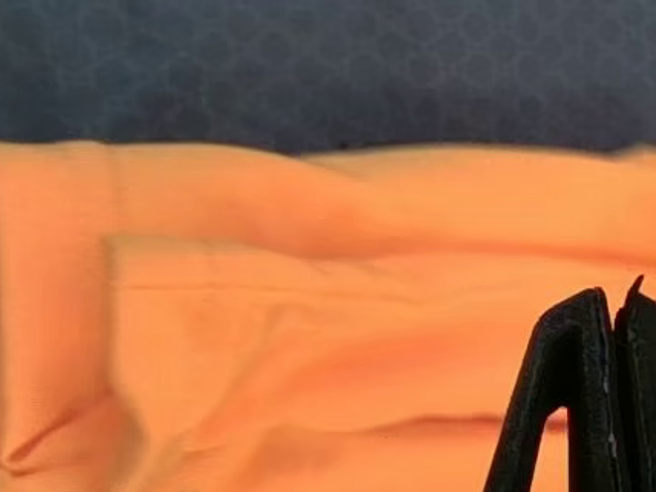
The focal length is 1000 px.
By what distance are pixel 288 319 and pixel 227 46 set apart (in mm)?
57

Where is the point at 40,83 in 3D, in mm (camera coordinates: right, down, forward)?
(-48, -27, 190)

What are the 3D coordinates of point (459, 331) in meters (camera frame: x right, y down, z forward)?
(0.027, 0.017, 0.202)

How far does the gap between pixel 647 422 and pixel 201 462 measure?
0.120 meters

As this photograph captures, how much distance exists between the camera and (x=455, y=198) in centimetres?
19.9

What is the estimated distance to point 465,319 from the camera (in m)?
0.200

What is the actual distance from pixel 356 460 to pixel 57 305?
0.077 metres

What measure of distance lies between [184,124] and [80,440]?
0.062 meters

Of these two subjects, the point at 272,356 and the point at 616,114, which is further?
the point at 616,114

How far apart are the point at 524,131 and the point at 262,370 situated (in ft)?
0.288

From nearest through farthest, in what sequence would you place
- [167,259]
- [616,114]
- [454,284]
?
1. [167,259]
2. [454,284]
3. [616,114]

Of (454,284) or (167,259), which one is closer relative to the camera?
(167,259)

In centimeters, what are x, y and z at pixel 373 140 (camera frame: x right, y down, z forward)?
(1.0, -2.2, 21.7)

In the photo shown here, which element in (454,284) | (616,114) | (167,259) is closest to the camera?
(167,259)

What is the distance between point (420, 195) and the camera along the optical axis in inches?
7.72

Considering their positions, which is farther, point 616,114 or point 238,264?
point 616,114

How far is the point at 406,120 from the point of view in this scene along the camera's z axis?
21.9 cm

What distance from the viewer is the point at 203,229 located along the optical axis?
0.177 meters

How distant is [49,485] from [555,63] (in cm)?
13.9

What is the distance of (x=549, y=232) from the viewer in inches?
8.17

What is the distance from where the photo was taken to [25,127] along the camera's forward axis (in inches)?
7.47

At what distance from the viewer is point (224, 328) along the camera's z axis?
0.555 ft

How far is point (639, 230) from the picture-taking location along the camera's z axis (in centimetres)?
21.6
